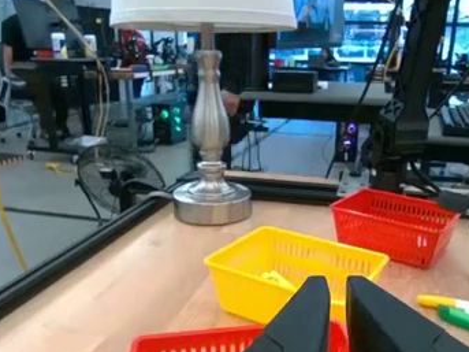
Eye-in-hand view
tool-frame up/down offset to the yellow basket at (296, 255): down: 16 cm
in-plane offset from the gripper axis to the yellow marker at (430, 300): right: 14 cm / down: 19 cm
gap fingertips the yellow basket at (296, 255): 40 cm
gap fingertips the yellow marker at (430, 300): 39 cm
